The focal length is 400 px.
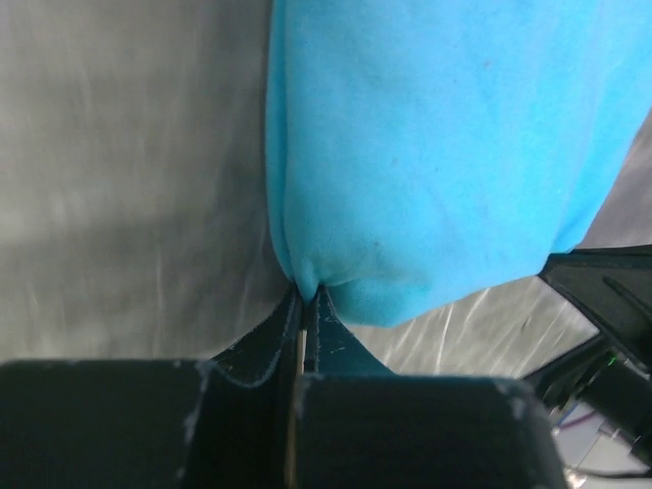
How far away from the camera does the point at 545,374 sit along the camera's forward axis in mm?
362

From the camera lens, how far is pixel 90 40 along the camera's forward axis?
0.085 metres

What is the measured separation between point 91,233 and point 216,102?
48 millimetres

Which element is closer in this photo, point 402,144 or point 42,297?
point 42,297

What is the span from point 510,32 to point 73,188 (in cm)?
14.8

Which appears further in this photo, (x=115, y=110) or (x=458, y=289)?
(x=458, y=289)

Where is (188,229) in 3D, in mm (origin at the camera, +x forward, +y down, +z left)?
(118, -5, 41)

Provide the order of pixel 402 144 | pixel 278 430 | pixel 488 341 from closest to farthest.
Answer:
pixel 278 430, pixel 402 144, pixel 488 341

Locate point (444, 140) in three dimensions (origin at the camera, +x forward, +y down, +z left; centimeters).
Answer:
(14.7, -3.8, -4.3)

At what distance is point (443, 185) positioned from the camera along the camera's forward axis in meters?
0.155

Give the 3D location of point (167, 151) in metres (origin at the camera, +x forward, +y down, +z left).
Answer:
(0.105, -0.024, 0.042)

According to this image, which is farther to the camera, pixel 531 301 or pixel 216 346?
pixel 531 301

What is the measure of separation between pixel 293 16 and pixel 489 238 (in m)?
0.127

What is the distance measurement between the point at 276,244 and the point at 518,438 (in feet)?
0.356

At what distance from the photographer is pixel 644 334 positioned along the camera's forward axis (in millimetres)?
212

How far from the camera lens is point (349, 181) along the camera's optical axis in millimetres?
130

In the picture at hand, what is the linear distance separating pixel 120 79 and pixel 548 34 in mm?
151

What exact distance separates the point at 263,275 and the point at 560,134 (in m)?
0.148

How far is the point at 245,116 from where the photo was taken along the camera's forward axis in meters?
0.111

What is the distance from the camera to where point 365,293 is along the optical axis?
149mm

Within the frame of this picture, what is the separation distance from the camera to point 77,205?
0.326ft

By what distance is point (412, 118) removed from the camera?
0.441 ft

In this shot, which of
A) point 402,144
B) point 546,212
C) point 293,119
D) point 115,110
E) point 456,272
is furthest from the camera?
point 546,212
